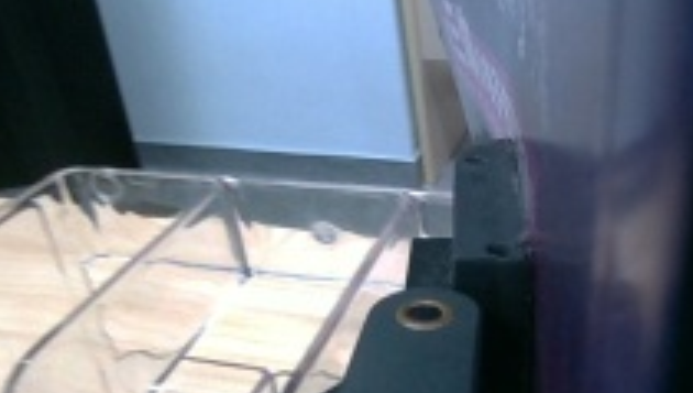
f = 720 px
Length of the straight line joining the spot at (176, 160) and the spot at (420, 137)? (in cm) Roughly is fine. About 68 cm
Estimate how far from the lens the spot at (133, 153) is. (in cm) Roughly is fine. About 184 cm
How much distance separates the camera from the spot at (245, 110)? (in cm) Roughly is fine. About 186 cm
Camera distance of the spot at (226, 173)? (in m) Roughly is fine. About 1.91 m
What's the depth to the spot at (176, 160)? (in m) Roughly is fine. About 1.97 m
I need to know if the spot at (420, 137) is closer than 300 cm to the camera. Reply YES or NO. YES
